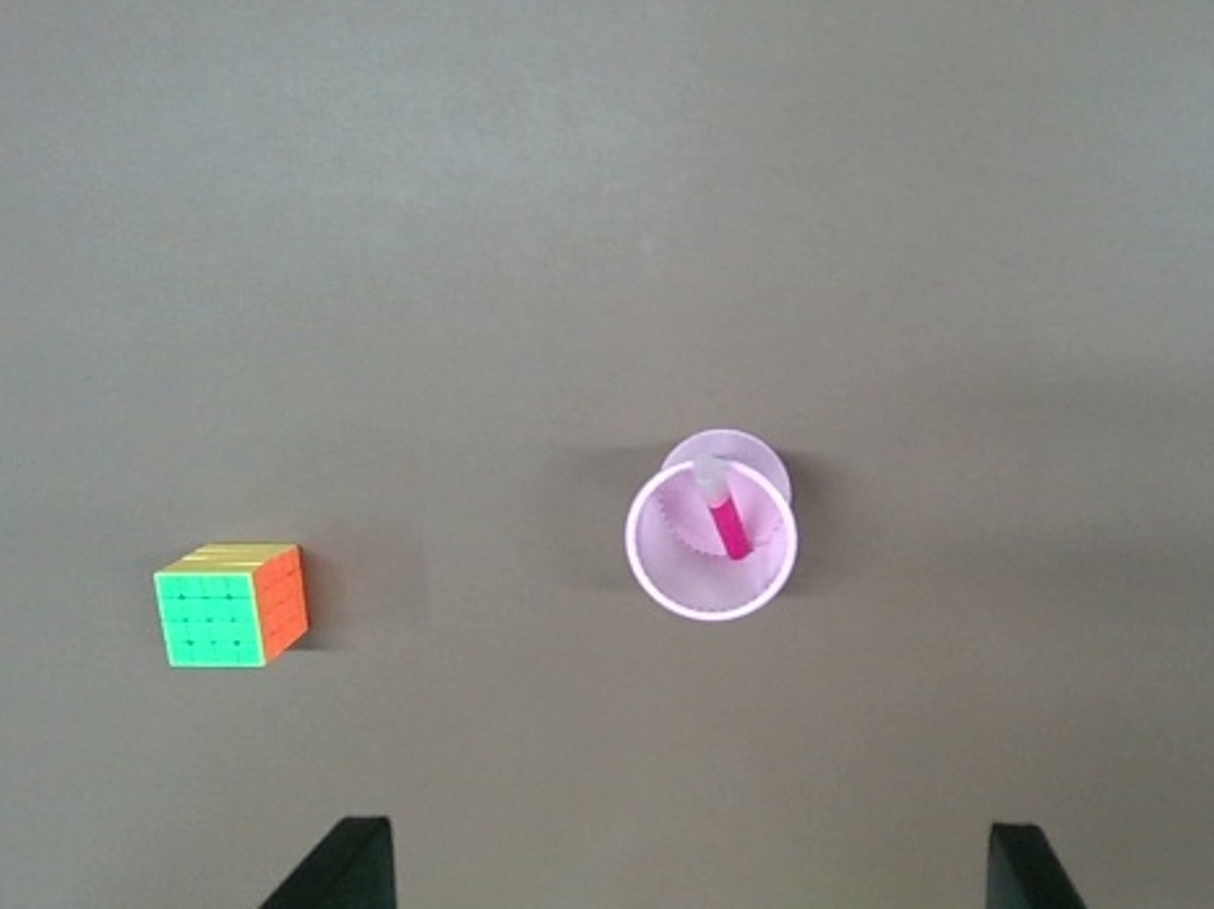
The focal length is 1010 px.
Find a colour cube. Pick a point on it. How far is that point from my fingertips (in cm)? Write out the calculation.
Where the fingertips would meet: at (691, 884), depth ≈ 16.4 cm
Colour cube: at (230, 602), depth ≈ 59.5 cm
Ahead = object depth − fingertip depth = 59.5 − 16.4 = 43.1 cm
Right of the fingertips ≈ -30.0 cm
Down from the fingertips ≈ -0.3 cm
Distance = √(ahead² + right² + down²) = √(43.1² + (-30.0)² + (-0.3)²) = 52.5 cm
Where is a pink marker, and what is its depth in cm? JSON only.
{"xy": [709, 472], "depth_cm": 52.0}
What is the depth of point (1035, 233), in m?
0.58
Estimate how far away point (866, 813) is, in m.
0.68
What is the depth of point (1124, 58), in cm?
55.5
